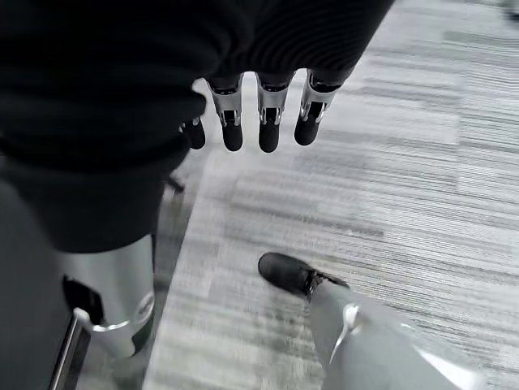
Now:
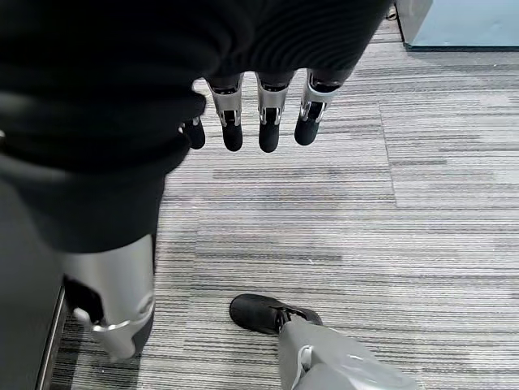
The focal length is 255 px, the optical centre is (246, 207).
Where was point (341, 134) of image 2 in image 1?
[412, 102]
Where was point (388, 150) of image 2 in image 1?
[461, 128]
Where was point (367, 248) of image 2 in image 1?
[414, 229]
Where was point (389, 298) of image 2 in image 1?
[426, 282]
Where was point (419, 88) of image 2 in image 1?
[512, 65]
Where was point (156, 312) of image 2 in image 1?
[186, 253]
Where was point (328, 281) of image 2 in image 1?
[364, 255]
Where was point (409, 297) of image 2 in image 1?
[448, 285]
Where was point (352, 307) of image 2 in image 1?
[384, 284]
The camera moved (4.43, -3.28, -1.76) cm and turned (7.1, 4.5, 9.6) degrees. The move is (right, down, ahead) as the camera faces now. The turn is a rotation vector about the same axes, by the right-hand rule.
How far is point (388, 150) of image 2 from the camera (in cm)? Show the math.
Match in image 1: (461, 128)
Lens distortion: small
Without the rotation = (461, 128) rotated by (-7.1, -4.5, -9.6) degrees = (410, 135)
Parallax in x = 410 - 388 = 22 px
Pixels from centre = 410 - 246 = 164 px
Depth = (focal length × move right - pixels from centre × move ahead) / parallax = (255 × 4.43 - 164 × (-1.76)) / 22 = (1129.65 - (-288.64)) / 22 = 1418.29 / 22 = 64.5 cm
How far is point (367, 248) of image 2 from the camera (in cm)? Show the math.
Match in image 1: (414, 229)
Lens distortion: small
Without the rotation = (414, 229) rotated by (-7.1, -4.5, -9.6) degrees = (392, 233)
Parallax in x = 392 - 367 = 25 px
Pixels from centre = 392 - 246 = 146 px
Depth = (focal length × move right - pixels from centre × move ahead) / parallax = (255 × 4.43 - 146 × (-1.76)) / 25 = (1129.65 - (-256.96)) / 25 = 1386.61 / 25 = 55.5 cm
